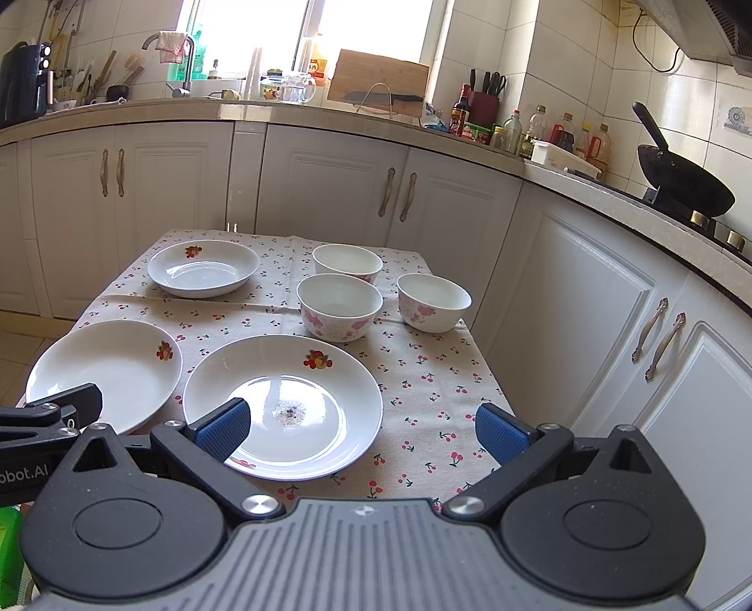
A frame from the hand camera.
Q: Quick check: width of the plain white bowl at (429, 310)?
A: 9.2 centimetres
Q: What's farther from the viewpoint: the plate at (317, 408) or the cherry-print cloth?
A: the cherry-print cloth
